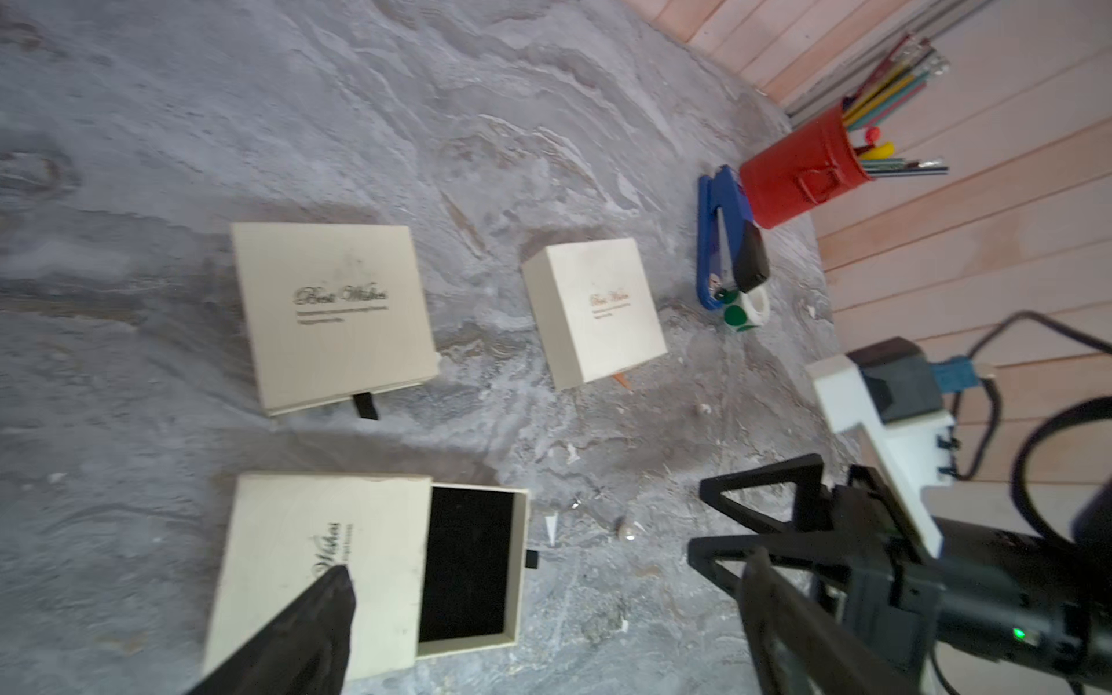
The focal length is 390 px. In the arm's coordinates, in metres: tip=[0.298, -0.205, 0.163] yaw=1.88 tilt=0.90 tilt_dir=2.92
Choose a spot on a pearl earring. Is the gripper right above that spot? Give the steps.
Pearl earring: at (626, 530)
Spot straight below the gripper: (419, 524)
Error right in the picture ~ 0.163 m
Error up in the picture ~ -0.018 m
Picture right, in the arm's axes = (cos(yaw), sin(yaw)) = (cos(1.88), sin(1.88)) = (-0.304, 0.953)
Picture up, in the arm's axes = (-sin(yaw), cos(yaw)) = (-0.953, -0.304)
Move = error right * picture right + error up * picture up = 0.163 * (-0.304, 0.953) + (-0.018) * (-0.953, -0.304) = (-0.032, 0.161) m
New position = tip + move = (0.298, -0.205) + (-0.032, 0.161) = (0.266, -0.044) m
Distance to move = sqrt((-0.032)**2 + 0.161**2) = 0.164 m
Lined up (within 0.02 m)? 0.164 >= 0.02, so no
